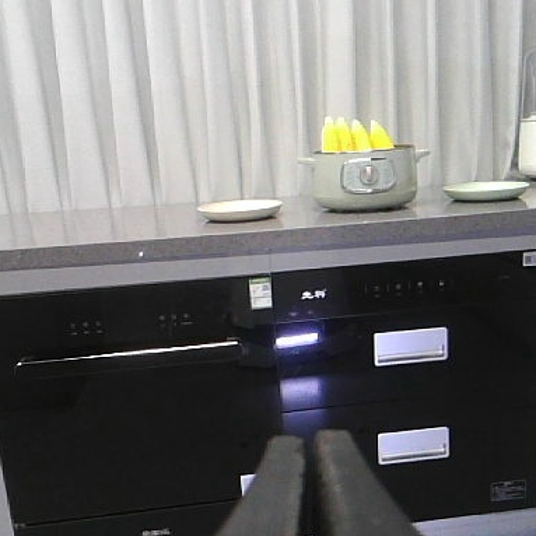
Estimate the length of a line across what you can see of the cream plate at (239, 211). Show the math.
True size ≈ 17.6 cm
Endpoints: (198, 211), (277, 211)
Size in the image = 277 - 198 = 79 px
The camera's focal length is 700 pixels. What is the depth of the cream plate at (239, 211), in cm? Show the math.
Depth = focal length · true size / size in the image = 700 · 17.6 / 79 = 155.9 cm
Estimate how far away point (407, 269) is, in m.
1.467
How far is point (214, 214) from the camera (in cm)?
152.4
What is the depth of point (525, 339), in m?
1.546
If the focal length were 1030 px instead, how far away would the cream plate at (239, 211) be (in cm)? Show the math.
Depth = focal length · true size / size in the image = 1030 · 17.6 / 79 = 229.5 cm
